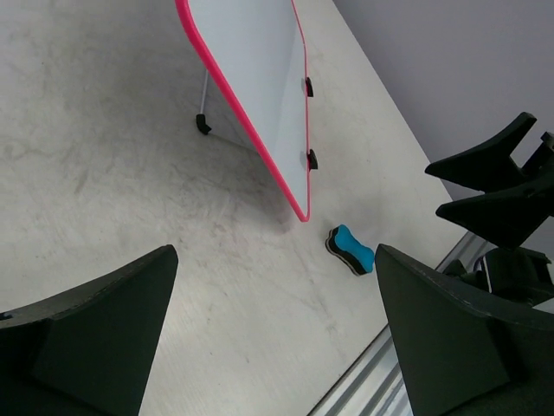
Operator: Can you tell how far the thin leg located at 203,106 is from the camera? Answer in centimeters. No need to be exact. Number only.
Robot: 42
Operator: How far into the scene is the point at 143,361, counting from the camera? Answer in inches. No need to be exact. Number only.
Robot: 4
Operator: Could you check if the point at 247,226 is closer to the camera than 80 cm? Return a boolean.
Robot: True
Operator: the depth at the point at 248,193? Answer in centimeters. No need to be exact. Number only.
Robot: 41
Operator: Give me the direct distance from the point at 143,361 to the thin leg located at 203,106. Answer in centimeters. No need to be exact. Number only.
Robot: 36
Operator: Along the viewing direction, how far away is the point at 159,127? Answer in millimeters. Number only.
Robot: 370
